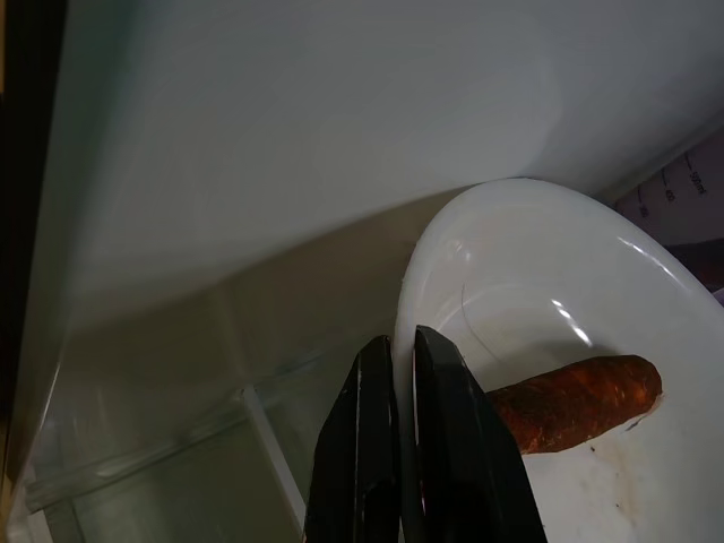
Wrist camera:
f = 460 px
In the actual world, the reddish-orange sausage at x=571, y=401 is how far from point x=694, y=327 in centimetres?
8 cm.
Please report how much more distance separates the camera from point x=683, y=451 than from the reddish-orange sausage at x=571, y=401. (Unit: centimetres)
3 cm.
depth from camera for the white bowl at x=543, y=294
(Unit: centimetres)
18 cm.
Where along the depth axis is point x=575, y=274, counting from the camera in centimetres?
19 cm.
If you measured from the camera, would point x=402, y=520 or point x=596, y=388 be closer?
Point x=402, y=520.
